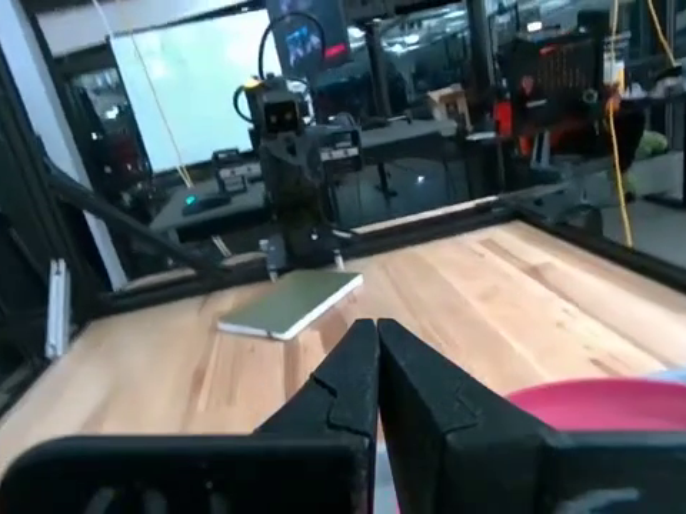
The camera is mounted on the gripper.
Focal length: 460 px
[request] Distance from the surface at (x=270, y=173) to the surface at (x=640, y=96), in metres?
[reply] It comes to 3.28 m.
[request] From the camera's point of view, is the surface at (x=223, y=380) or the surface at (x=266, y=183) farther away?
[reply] The surface at (x=266, y=183) is deeper.
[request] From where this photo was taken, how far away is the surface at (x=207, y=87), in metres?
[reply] Its depth is about 3.26 m.
